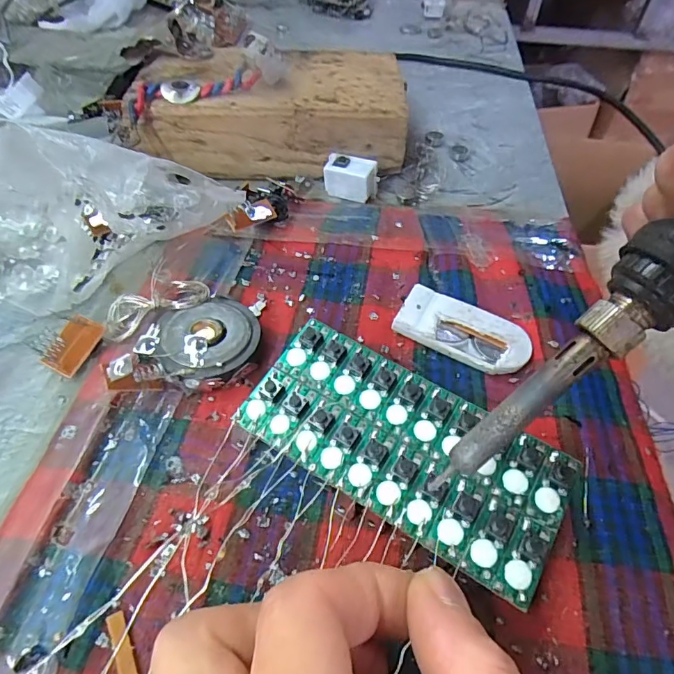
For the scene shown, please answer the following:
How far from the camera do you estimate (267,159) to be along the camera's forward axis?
250mm

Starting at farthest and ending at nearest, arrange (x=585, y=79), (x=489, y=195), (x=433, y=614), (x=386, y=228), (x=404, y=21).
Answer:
(x=585, y=79), (x=404, y=21), (x=489, y=195), (x=386, y=228), (x=433, y=614)

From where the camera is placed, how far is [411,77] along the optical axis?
1.171ft

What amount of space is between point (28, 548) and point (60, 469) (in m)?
0.023

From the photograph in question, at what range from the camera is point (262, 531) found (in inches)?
5.46

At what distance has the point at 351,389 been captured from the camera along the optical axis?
151mm

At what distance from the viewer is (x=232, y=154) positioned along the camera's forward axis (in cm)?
24.8

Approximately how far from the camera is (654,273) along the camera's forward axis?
10.1 cm

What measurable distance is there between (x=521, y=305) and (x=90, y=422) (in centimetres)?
17.0

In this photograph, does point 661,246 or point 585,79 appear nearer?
point 661,246

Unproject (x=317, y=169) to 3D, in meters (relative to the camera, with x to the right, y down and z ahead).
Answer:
(-0.011, -0.091, 0.258)

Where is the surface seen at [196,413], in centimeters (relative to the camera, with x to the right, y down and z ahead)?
(-4.8, 2.6, 16.3)

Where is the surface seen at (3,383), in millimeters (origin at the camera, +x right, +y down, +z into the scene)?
(-121, 17, 172)

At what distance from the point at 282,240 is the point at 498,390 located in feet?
0.386

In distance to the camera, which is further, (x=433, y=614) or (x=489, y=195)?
(x=489, y=195)

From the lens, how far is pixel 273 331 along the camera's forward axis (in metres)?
0.187

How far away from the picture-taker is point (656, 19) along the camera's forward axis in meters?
1.358

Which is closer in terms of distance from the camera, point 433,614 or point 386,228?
point 433,614

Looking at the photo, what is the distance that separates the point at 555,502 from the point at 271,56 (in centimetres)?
22.6

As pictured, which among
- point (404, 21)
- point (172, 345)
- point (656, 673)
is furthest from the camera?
point (404, 21)

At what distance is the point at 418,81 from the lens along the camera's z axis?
0.355 meters

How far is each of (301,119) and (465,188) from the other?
0.098 metres

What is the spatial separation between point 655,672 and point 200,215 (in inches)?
8.10
